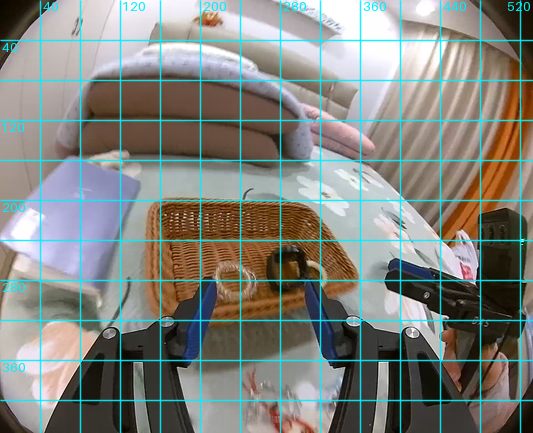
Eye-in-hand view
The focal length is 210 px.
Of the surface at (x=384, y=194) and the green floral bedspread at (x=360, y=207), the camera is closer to the green floral bedspread at (x=360, y=207).
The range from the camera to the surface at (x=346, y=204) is 655 millimeters.
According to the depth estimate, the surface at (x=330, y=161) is 1058 millimeters from the camera.
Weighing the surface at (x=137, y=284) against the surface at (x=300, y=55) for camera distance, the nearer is the surface at (x=137, y=284).
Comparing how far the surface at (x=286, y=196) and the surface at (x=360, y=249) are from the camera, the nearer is the surface at (x=360, y=249).
